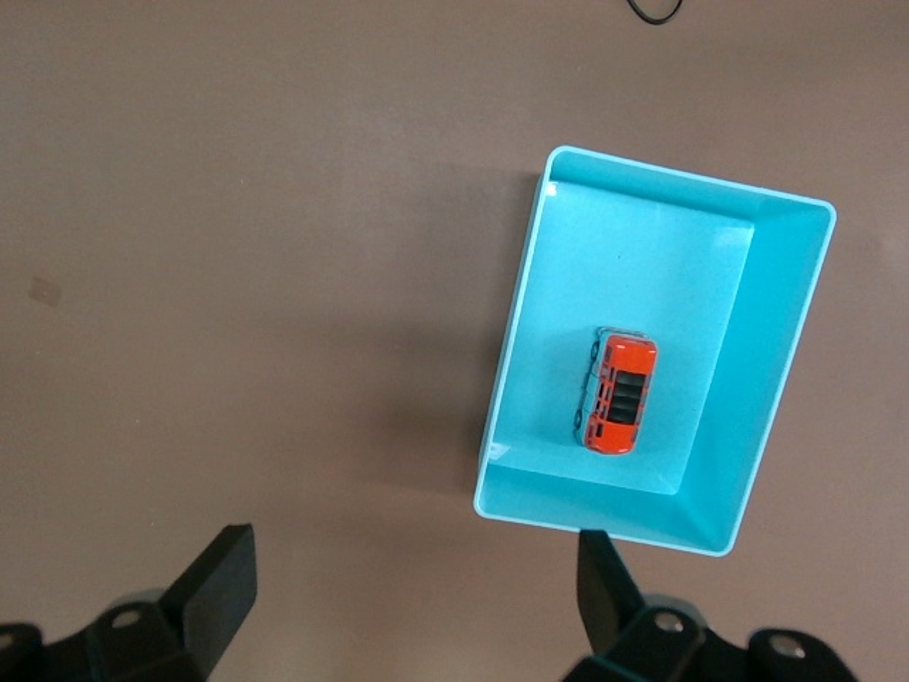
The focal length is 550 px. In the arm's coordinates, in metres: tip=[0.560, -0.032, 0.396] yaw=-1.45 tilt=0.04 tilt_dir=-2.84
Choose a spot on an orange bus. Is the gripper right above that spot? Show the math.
Orange bus: pixel (621, 394)
Where the gripper would land: (440, 341)
Gap right in the image ≈ 0.166 m
Gap up in the image ≈ -0.041 m
Image right, in the arm's axes = (cos(yaw), sin(yaw)) = (cos(-1.45), sin(-1.45)) = (0.121, -0.993)
Image up, in the arm's axes = (-sin(yaw), cos(yaw)) = (0.993, 0.121)
Move = gap right · image right + gap up · image up = 0.166 · (0.121, -0.993) + (-0.041) · (0.993, 0.121) = (-0.021, -0.170) m
Target = tip + move = (0.560, -0.032) + (-0.021, -0.170) = (0.539, -0.202) m
Distance to move = √((-0.021)² + (-0.170)²) = 0.171 m
Lined up (within 0.02 m)? 0.171 ≥ 0.02, so no
